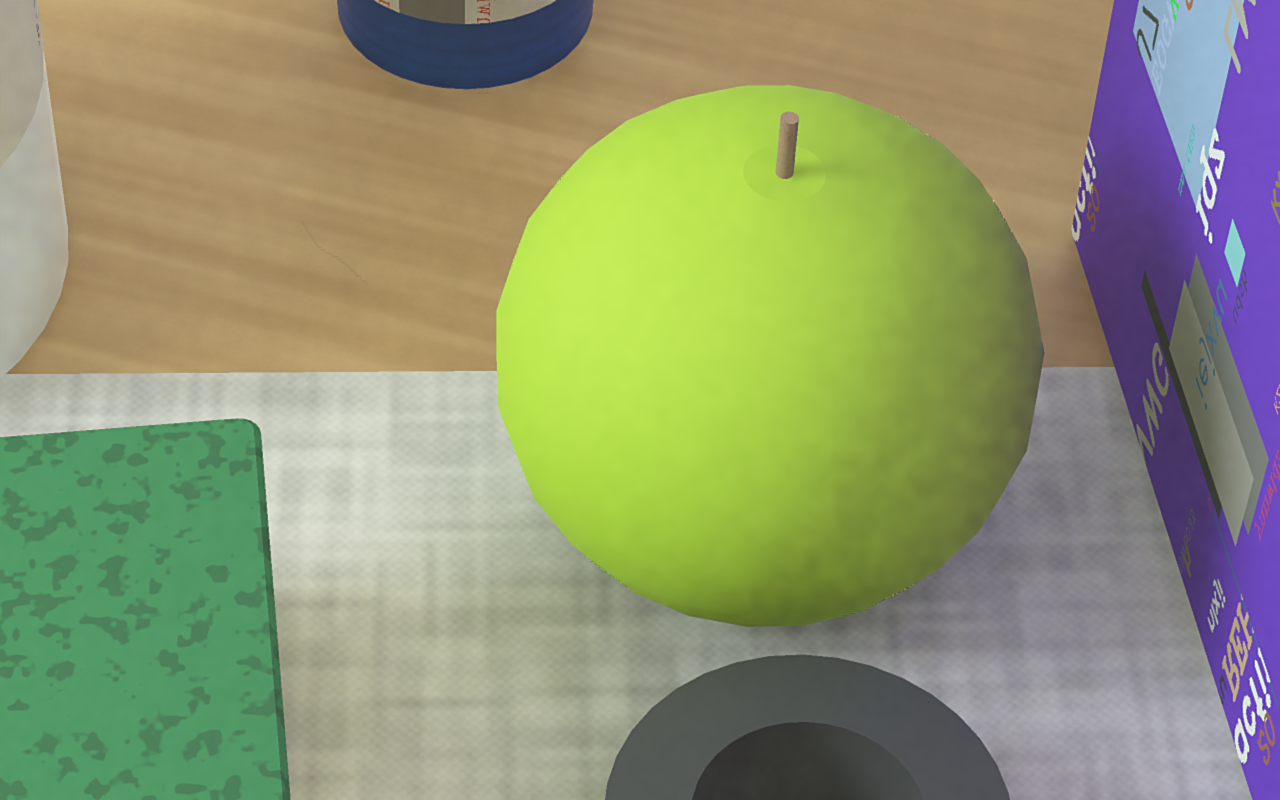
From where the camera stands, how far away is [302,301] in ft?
1.718

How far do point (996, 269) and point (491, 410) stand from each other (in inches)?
3.82

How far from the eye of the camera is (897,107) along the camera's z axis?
560 millimetres

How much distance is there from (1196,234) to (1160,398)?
35mm

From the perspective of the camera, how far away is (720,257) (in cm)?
43.3

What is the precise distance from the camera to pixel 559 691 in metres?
0.472

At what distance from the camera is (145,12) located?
1.870ft

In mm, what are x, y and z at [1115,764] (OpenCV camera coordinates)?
(69, 53, 466)

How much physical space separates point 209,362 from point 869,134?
0.403 feet

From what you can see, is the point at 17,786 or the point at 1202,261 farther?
the point at 1202,261

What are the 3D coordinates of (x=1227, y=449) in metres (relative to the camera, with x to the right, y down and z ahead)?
(0.084, 0.007, 0.461)

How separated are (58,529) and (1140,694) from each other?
15.9 centimetres

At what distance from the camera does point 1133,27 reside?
49.2cm

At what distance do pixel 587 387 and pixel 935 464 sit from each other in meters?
0.049

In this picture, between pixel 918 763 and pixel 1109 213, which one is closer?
pixel 918 763

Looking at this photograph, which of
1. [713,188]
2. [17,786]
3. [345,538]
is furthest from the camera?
[345,538]

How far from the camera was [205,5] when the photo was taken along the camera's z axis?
0.572 metres

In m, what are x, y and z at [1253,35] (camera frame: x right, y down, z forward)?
(0.083, -0.049, 0.434)

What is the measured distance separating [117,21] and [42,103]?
73 mm

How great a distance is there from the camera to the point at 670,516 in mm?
439

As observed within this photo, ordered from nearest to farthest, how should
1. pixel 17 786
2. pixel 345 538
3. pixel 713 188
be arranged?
pixel 17 786 → pixel 713 188 → pixel 345 538

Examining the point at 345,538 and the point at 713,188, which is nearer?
the point at 713,188

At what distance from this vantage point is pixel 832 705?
1.470 ft
